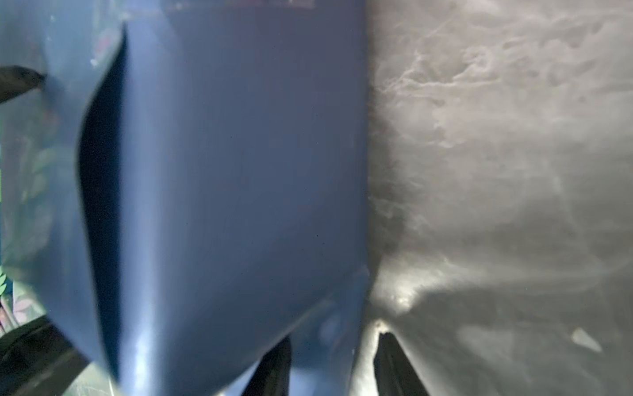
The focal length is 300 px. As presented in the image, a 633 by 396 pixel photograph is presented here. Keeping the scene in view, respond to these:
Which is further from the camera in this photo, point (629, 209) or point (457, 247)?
point (457, 247)

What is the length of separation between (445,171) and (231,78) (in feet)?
0.23

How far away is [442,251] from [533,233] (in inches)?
1.02

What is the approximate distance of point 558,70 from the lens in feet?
0.24

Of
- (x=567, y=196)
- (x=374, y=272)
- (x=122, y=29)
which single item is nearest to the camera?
(x=122, y=29)

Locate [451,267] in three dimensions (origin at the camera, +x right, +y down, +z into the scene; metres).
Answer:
(0.044, 0.021, 0.095)

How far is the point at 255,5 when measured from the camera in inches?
2.49

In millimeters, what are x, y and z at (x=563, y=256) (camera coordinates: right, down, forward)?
(67, 15, 77)

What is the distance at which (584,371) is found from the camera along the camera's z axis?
77 millimetres

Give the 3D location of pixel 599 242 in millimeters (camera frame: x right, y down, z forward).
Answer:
(72, 11, 72)

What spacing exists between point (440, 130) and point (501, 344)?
0.208 feet

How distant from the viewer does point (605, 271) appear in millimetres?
72

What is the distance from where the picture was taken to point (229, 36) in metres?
0.06

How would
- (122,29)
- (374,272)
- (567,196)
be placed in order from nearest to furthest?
(122,29)
(567,196)
(374,272)

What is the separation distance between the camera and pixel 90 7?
61mm

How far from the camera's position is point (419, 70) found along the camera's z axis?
3.82 inches

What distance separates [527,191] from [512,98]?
2.6 cm

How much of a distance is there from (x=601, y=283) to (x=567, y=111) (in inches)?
1.68

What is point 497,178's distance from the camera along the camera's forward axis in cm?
8.5

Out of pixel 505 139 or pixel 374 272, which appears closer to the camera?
pixel 505 139

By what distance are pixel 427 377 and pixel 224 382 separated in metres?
0.07

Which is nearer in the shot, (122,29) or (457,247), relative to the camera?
(122,29)

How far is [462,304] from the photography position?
9.4 centimetres
